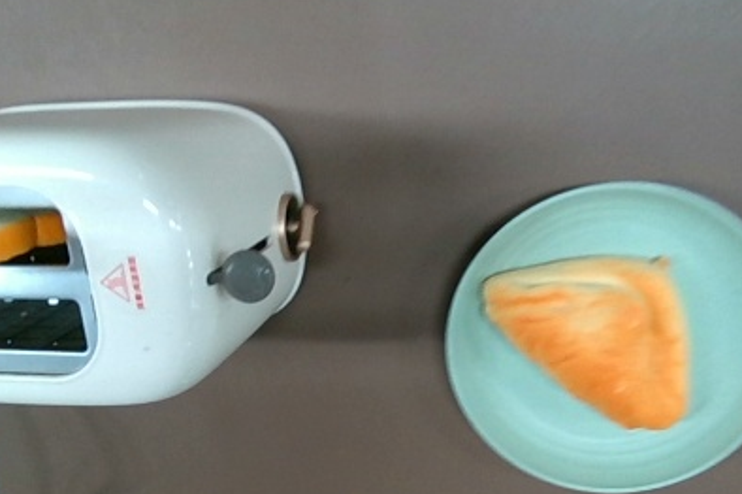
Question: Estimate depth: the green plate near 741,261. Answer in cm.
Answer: The depth is 42.1 cm.

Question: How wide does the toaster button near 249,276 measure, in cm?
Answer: Around 2.4 cm across.

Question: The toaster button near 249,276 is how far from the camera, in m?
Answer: 0.324 m or so.

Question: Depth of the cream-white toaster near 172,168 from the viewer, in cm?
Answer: That's 32.0 cm.

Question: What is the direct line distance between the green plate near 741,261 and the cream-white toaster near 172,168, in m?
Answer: About 0.317 m apart.

